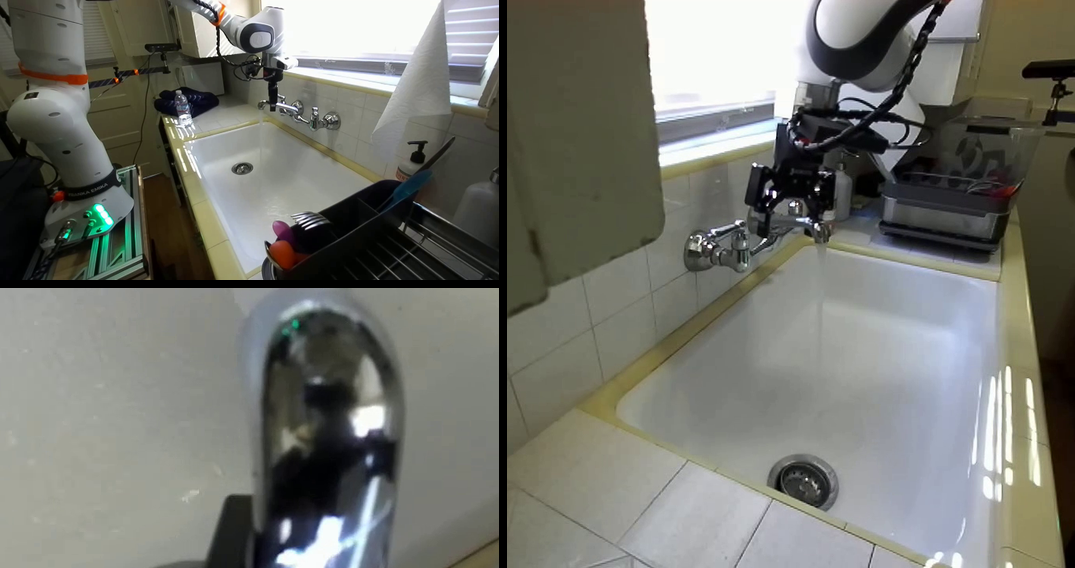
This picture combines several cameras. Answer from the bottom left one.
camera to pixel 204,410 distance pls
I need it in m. Estimated at 0.502 meters.
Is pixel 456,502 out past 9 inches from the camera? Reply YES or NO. YES.
